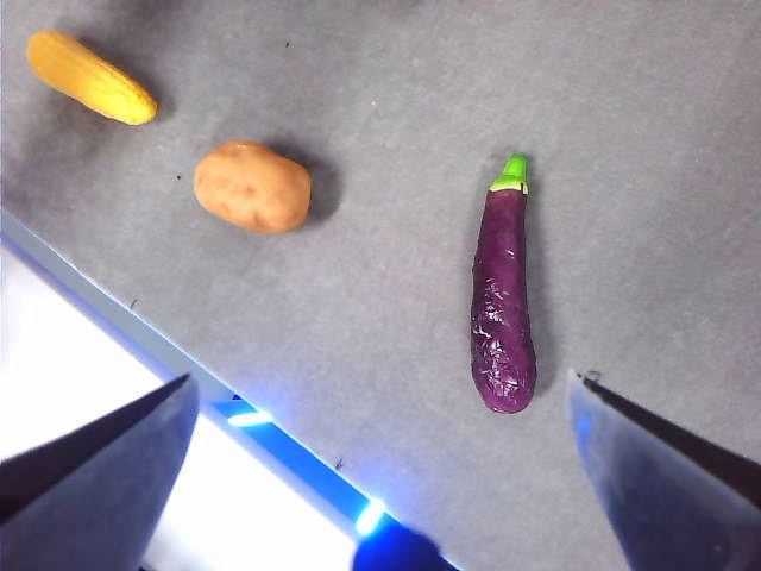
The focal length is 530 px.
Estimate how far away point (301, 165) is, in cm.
39.2
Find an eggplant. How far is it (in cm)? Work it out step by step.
Location: (504, 297)
Edge pixels: (496, 179), (505, 413)
Apparent size = sqrt((505 - 496)^2 + (413 - 179)^2) = 234 px
Actual size: about 15.4 cm
Depth = focal length * actual size / apparent size = 530 * 15.4 / 234 = 34.9 cm
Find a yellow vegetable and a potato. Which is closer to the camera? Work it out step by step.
Yellow vegetable: pixel (90, 79), depth: about 43.2 cm
Potato: pixel (251, 188), depth: about 36.8 cm
Comparison: 36.8 < 43.2
Answer: potato
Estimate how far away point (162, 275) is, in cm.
44.6
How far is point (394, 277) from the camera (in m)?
0.396
